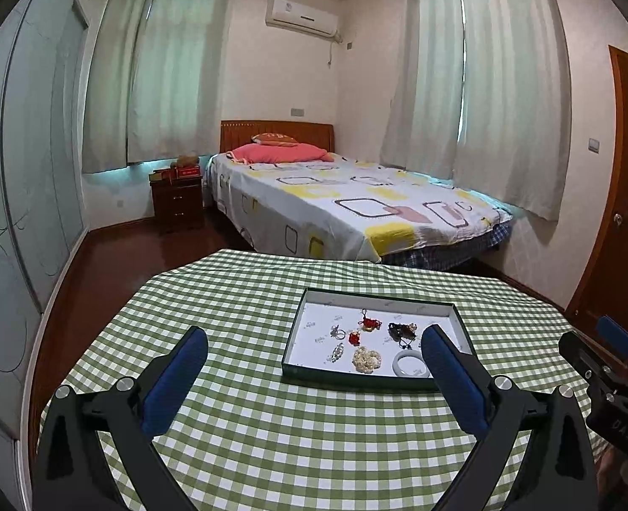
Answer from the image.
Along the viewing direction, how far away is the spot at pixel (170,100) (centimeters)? About 179.3 cm from the camera.
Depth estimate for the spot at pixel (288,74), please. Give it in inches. Maybe 93.4 in.
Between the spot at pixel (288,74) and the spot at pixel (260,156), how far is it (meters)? I get 1.186 m.
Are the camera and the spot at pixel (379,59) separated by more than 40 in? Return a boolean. true
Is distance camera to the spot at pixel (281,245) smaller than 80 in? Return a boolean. true
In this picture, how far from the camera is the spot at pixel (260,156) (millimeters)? It's about 2106 mm away.
